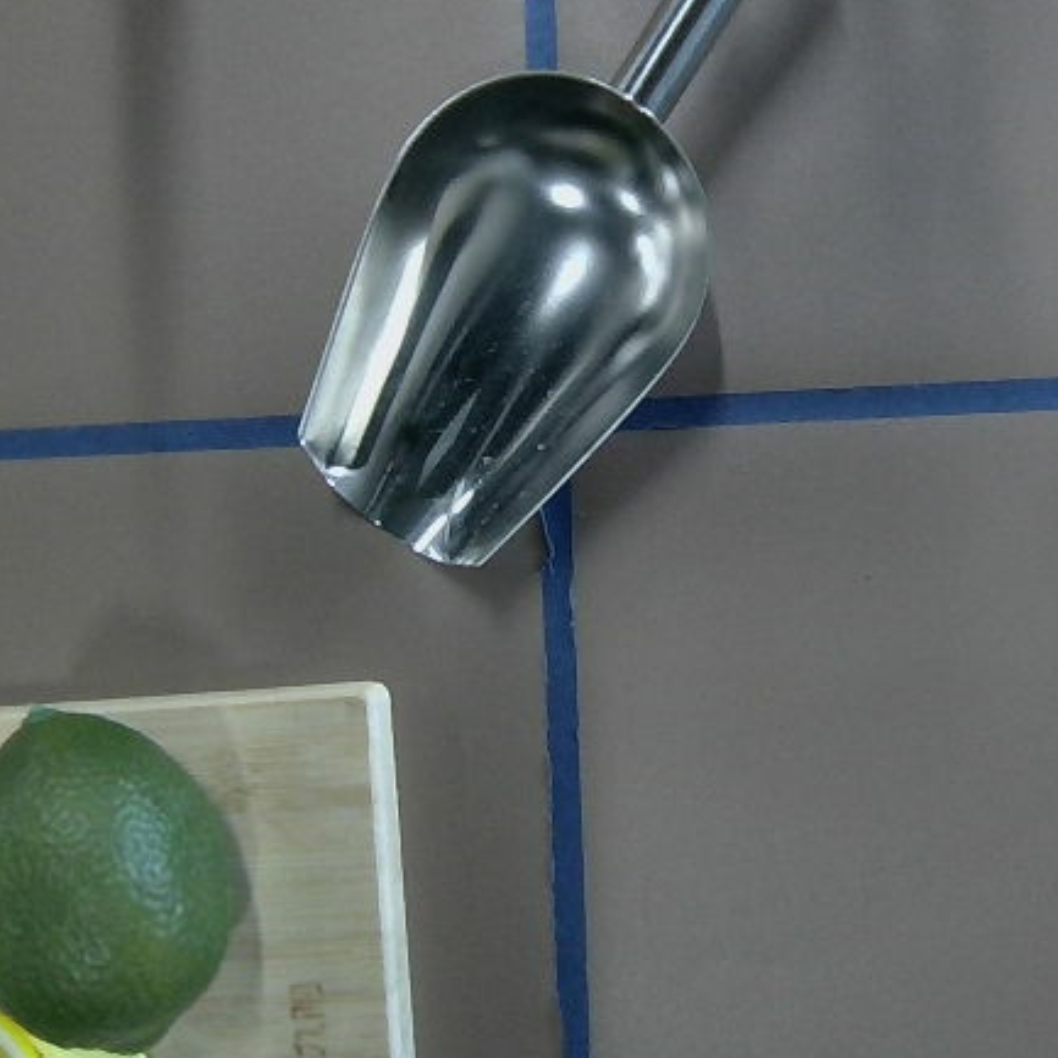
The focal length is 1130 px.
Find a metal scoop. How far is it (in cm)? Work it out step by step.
Position in the image: (526, 289)
Opposite edges: (424, 124), (708, 266)
Size in the image = sqrt((708 - 424)^2 + (266 - 124)^2) = 318 px
Actual size ≈ 9.0 cm
Distance = focal length * actual size / size in the image = 1130 * 9.0 / 318 = 32.0 cm
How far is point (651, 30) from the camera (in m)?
0.316
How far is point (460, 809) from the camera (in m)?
0.353
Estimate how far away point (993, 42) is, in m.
0.355
